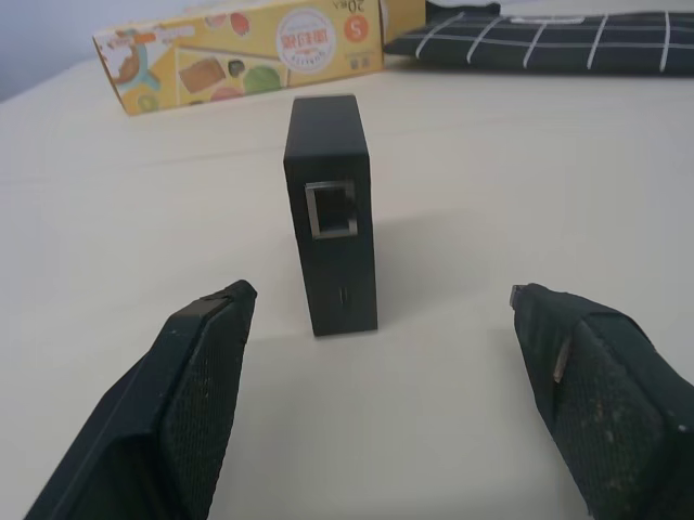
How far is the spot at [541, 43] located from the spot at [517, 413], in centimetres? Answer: 29.7 centimetres
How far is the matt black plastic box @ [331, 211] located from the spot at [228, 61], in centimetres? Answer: 28.5 centimetres
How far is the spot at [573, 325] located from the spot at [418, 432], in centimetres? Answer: 4.4 centimetres
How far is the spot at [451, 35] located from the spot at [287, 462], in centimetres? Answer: 33.8 centimetres
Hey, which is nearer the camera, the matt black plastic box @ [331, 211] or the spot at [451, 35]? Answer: The matt black plastic box @ [331, 211]
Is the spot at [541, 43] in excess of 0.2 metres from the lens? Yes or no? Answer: Yes
